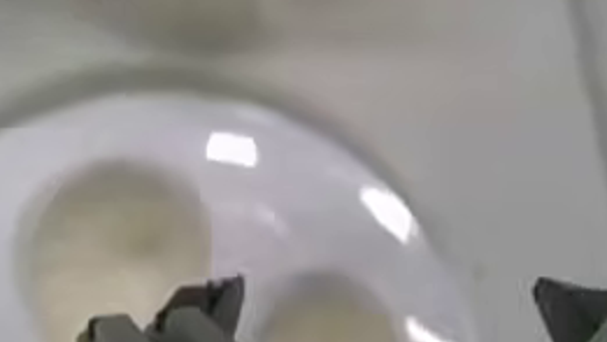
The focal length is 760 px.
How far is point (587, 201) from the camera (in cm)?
46.5
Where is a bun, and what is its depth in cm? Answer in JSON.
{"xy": [331, 322], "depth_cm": 37.7}
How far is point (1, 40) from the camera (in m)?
0.344
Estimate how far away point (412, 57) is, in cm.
43.4
